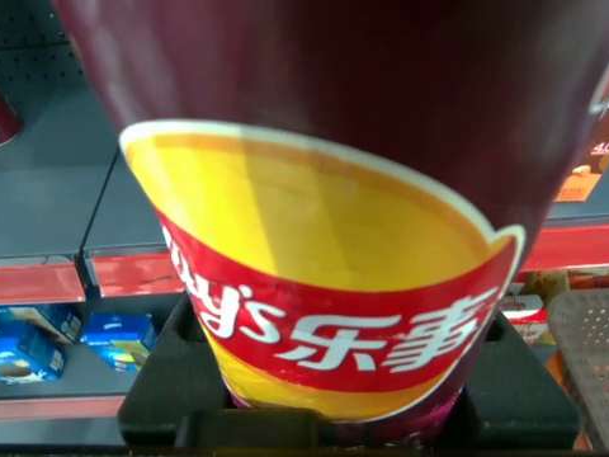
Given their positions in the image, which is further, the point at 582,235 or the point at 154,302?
the point at 154,302

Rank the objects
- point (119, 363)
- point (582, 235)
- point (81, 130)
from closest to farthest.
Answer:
point (582, 235)
point (81, 130)
point (119, 363)

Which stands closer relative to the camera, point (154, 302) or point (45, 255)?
point (45, 255)

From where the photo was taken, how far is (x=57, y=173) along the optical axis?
458 mm

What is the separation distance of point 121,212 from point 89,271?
0.208 feet

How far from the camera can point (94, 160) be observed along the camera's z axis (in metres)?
0.464

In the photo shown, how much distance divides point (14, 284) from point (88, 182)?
0.124 meters

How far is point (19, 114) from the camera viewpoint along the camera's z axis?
1.750 feet

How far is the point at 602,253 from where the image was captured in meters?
0.380

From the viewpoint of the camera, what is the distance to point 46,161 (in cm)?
47.2

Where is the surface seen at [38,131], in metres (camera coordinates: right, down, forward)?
(-0.328, -0.120, 0.507)

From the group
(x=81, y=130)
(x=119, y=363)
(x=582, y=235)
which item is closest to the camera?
(x=582, y=235)

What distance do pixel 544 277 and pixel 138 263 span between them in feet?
1.741

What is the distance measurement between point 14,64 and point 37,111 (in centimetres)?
7.9

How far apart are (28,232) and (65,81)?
0.266 metres

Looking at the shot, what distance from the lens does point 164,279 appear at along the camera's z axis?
400mm

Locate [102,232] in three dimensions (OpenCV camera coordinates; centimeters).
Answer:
(-19.4, 0.4, 39.7)

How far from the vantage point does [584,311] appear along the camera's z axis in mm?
384

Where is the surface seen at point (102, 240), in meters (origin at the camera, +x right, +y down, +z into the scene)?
(-0.191, 0.011, 0.391)

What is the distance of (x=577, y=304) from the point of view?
384 millimetres

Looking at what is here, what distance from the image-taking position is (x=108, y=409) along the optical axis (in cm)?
73.4

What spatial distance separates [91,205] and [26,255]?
7.6 cm

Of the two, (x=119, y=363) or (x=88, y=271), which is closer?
(x=88, y=271)
